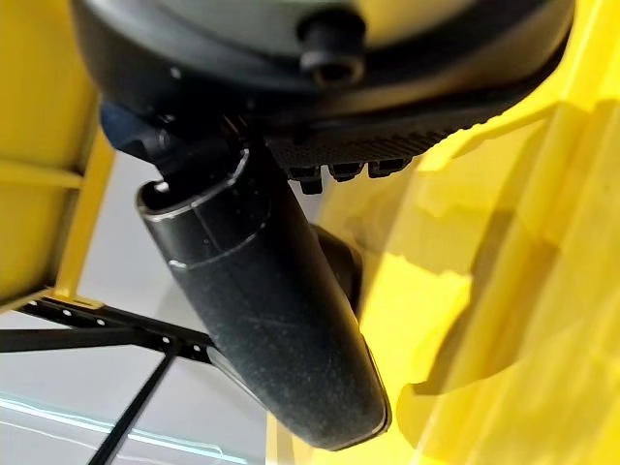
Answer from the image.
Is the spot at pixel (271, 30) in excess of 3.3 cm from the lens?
Yes
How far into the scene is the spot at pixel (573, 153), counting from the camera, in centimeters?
10.4
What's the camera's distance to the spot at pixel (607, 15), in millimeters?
100
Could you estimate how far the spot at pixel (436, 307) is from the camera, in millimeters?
141
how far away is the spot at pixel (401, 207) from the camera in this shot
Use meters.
0.208
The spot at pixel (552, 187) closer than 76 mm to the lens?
No
